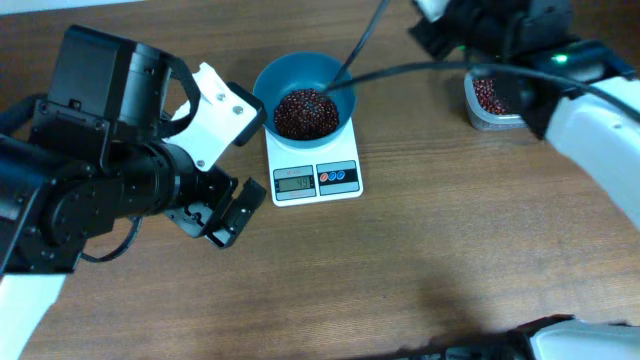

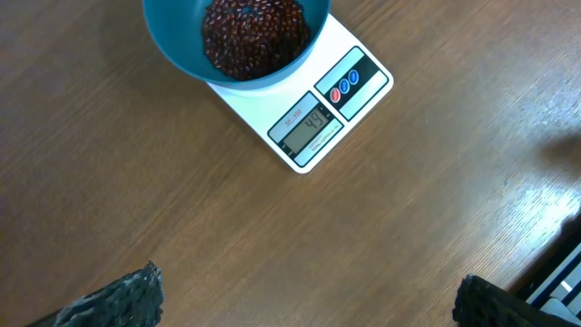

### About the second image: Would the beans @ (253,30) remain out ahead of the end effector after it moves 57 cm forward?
No.

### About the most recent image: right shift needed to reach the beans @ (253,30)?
No.

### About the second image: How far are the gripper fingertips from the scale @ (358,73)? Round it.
30 cm.

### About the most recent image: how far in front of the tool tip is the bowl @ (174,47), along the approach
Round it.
25 cm.

